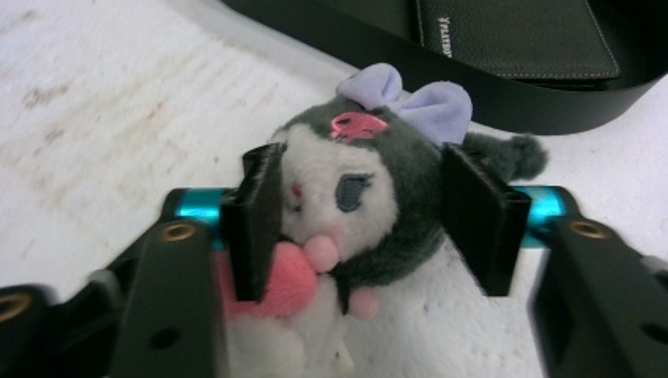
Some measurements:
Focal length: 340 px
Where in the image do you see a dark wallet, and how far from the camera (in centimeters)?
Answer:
column 511, row 35, 18.3 cm
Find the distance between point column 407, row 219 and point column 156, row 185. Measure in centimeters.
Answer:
11.5
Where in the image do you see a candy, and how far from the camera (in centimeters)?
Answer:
Candy not visible
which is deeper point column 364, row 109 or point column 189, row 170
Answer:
point column 189, row 170
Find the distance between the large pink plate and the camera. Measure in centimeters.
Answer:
Not visible
